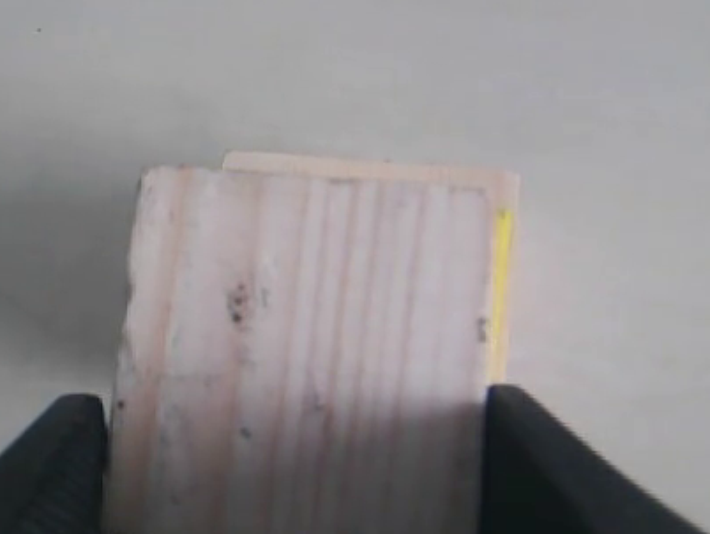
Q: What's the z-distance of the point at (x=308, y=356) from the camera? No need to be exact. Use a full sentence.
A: The distance from the camera to the point at (x=308, y=356) is 114 millimetres.
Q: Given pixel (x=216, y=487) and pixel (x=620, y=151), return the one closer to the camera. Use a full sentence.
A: Looking at pixel (x=216, y=487) and pixel (x=620, y=151), what sits nearer the lens is pixel (x=216, y=487).
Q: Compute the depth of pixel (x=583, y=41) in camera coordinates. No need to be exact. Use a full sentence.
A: The estimated depth of pixel (x=583, y=41) from the camera is 302 millimetres.
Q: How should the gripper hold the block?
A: Grip it firmly by opposite sides.
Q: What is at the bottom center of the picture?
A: It is a pale block with wood-like grain and a few dark marks.
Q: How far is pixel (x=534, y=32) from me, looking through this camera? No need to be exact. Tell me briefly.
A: The camera depth at pixel (x=534, y=32) is 304 millimetres.
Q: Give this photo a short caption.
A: Wood-grained block between gripper fingers
